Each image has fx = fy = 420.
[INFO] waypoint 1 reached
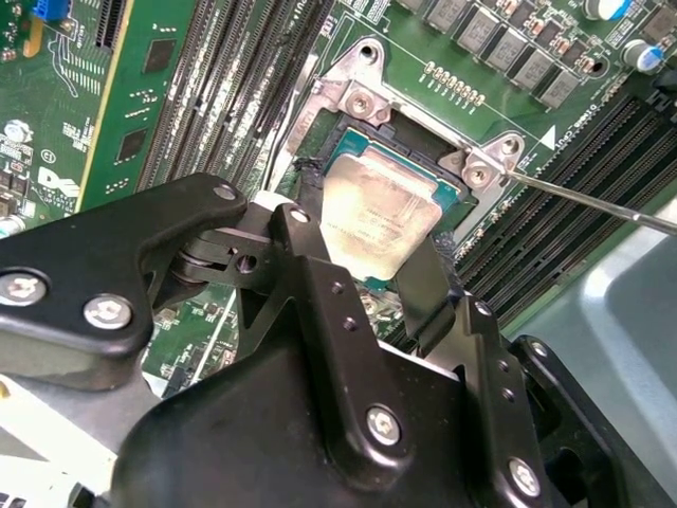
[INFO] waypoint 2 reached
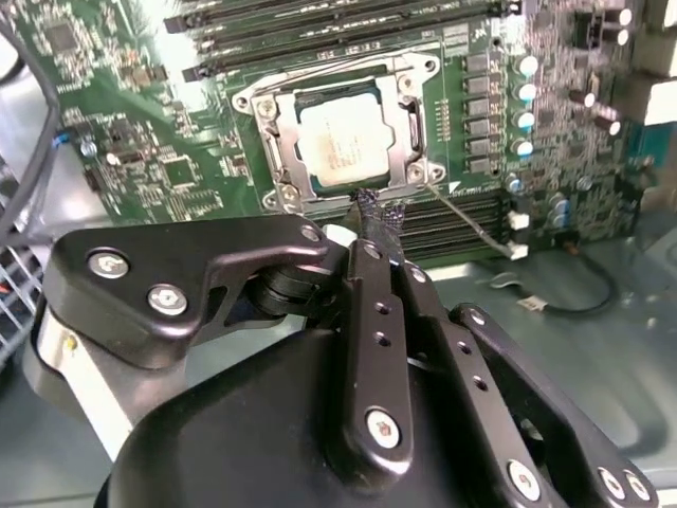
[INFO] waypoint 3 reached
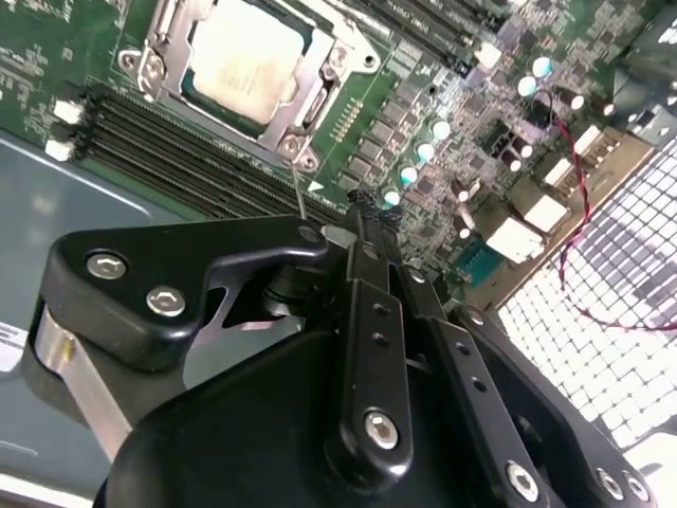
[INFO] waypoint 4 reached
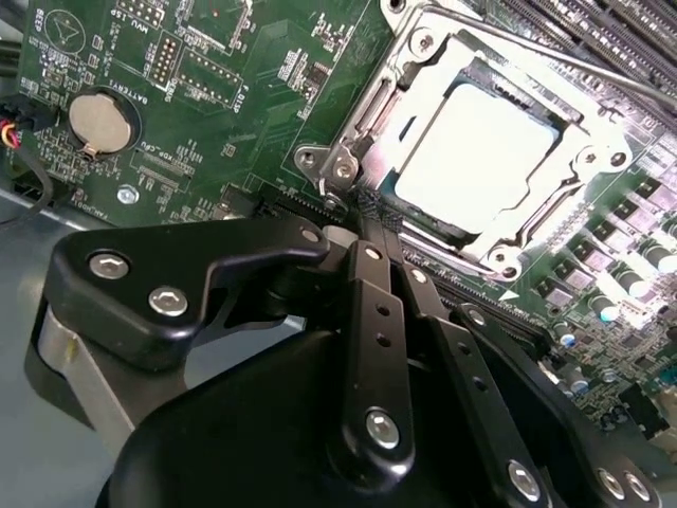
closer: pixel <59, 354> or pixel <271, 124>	Pixel <59, 354>.
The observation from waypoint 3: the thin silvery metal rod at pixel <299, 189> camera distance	22.0 cm.
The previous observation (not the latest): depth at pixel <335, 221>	22.6 cm.
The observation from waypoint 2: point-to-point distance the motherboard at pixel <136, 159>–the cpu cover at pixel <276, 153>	7.6 cm.
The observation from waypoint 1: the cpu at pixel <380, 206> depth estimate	14.6 cm.
